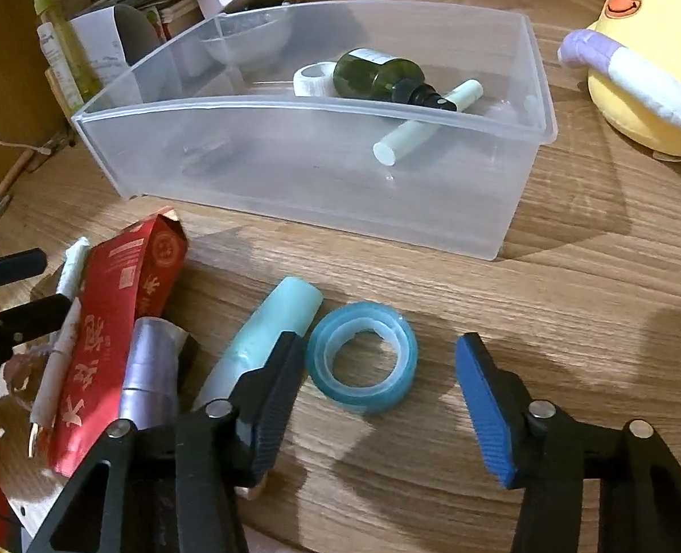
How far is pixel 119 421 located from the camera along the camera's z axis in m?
0.071

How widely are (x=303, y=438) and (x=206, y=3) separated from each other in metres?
0.374

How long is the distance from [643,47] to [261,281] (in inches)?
9.87

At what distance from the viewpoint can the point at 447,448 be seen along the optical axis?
110mm

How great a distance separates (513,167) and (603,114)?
165mm

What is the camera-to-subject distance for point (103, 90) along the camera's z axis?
0.171 meters

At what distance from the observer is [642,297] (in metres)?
0.122

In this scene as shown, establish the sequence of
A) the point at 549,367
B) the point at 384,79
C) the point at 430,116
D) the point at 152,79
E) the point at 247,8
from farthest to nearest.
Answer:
1. the point at 247,8
2. the point at 152,79
3. the point at 384,79
4. the point at 549,367
5. the point at 430,116

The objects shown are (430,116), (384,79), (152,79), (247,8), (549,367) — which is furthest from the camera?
(247,8)

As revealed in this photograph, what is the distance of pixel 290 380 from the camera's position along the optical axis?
0.323 feet

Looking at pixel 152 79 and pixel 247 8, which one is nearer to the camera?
pixel 152 79

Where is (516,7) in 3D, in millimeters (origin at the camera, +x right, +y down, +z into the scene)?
(156, -248, 222)

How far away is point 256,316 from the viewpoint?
0.454ft

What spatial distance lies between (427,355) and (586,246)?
0.329 feet

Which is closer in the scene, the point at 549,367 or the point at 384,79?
the point at 549,367

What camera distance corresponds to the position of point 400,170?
12.2 cm

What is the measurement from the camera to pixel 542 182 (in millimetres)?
171

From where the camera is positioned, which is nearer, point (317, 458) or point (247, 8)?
point (317, 458)

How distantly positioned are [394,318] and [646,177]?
8.02 inches

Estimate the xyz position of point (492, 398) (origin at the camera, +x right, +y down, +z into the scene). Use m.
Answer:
(0.037, 0.031, 0.077)

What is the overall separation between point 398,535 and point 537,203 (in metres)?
0.168

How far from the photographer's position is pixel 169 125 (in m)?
0.142

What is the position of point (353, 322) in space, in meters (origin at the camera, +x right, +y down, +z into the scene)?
(0.005, 0.017, 0.127)
